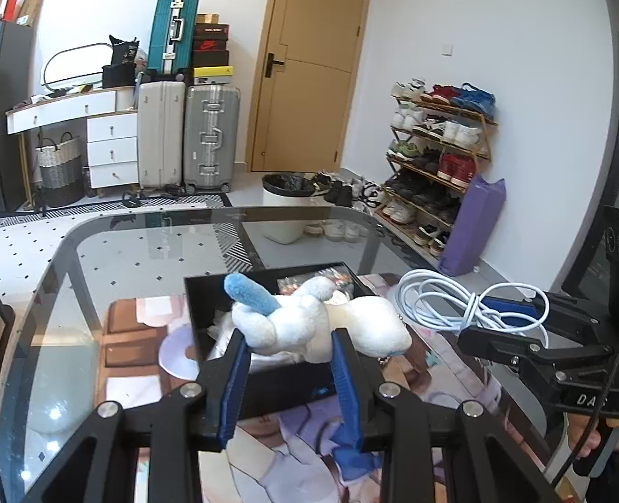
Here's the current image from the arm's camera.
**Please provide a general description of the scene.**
The photo shows an indoor room viewed from behind a gripper, whose jaws are near a plush item above a dark container on a glass-topped table. A coiled white cable lies towards the right of the table. In the background are a white desk with drawers, luggage, a wooden door and a rack filled with shoes.

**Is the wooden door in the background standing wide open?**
No, the wooden door is closed.

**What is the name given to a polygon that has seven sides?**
A heptagon

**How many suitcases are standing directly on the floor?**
Two suitcases

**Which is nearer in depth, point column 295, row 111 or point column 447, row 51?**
point column 447, row 51

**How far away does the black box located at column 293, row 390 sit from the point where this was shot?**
about 21 centimeters

